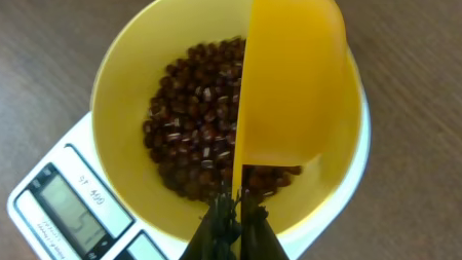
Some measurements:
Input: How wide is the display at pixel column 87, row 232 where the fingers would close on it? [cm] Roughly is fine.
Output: 2 cm.
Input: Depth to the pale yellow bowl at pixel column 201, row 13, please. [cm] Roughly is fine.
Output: 17 cm.
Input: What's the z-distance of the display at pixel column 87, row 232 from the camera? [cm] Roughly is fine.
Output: 20 cm.
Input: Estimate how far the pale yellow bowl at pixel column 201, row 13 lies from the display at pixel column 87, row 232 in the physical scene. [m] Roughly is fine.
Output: 0.15 m.
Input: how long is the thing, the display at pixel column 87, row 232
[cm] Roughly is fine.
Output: 5 cm.
